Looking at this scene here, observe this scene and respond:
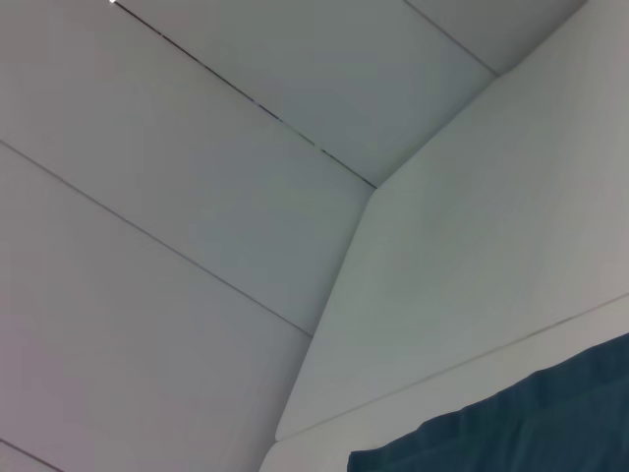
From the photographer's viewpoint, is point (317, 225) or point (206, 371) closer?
point (206, 371)

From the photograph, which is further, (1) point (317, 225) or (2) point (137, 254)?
(1) point (317, 225)

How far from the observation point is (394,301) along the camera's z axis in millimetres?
847

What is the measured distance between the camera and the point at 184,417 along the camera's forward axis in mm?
988

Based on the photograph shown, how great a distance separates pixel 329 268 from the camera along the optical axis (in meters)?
1.208

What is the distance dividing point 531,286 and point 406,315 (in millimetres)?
240

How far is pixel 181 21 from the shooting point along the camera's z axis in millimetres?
1106

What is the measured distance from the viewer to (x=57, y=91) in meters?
1.041

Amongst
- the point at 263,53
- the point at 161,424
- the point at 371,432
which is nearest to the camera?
the point at 371,432

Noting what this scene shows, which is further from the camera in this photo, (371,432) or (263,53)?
(263,53)

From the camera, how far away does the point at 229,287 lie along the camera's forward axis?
109.5 centimetres

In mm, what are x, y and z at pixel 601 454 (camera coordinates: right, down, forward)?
(178, 136, 380)

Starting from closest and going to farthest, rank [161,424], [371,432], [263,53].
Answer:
[371,432] → [161,424] → [263,53]

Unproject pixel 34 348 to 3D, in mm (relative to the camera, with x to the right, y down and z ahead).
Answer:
(-435, 167, 918)

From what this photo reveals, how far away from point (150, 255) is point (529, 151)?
64.4cm

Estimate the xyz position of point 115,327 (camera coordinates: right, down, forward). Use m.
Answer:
(-0.335, 0.146, 0.982)

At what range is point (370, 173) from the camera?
4.223 ft

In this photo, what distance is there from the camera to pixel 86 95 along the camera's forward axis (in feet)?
3.485

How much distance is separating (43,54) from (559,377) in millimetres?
984

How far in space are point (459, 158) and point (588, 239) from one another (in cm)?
45.0

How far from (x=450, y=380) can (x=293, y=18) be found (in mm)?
718

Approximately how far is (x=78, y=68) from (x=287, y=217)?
46.4 cm

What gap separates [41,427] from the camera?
2.918ft
